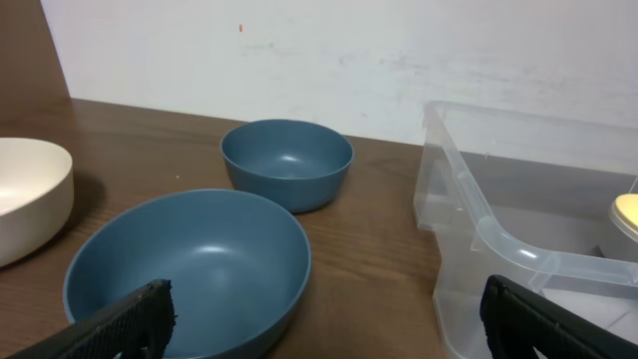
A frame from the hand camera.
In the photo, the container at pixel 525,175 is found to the right of the gripper.
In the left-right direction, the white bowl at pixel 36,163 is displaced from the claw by thirty-one centimetres left.
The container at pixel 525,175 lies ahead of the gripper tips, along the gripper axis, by thirty-one centimetres.
